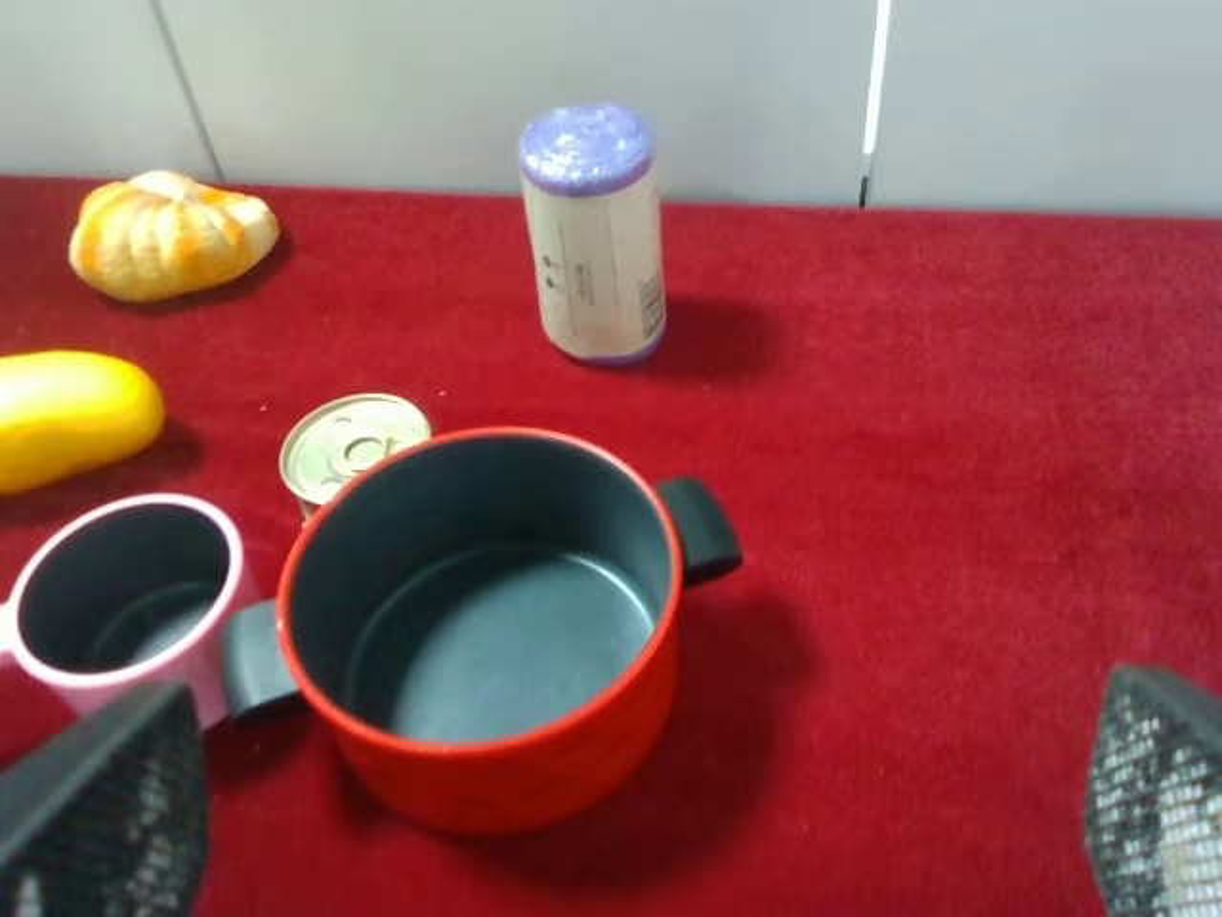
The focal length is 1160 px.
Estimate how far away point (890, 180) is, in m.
0.664
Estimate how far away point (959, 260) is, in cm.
62.7
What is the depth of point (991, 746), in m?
0.431
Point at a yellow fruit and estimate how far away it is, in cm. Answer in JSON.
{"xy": [79, 411], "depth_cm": 52.8}
